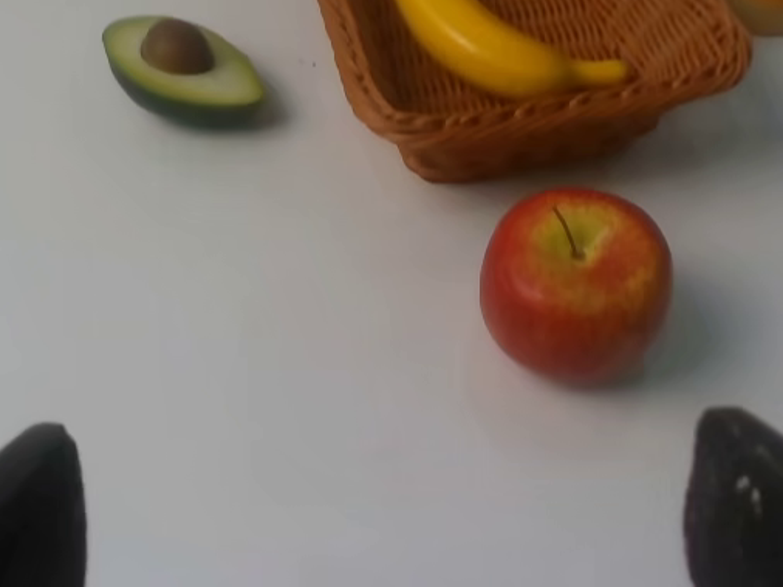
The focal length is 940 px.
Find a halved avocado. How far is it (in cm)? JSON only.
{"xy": [177, 67], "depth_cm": 49.5}
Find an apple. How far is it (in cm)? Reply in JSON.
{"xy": [579, 265], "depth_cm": 38.0}
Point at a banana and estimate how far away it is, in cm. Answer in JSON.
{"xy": [468, 41], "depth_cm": 48.8}
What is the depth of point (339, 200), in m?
0.486
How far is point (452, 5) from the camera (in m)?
0.500
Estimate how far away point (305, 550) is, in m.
0.377
